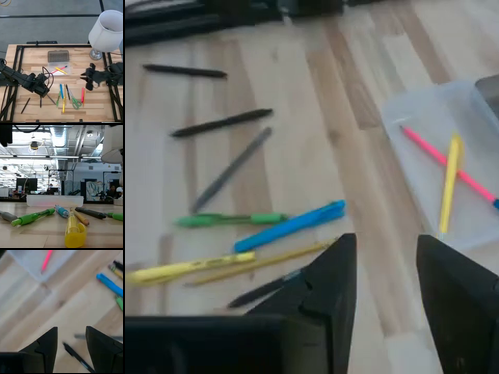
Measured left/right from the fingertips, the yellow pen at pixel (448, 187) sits 102 mm to the right.
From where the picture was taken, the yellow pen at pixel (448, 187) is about 404 mm away.
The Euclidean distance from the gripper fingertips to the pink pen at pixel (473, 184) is 325 mm.
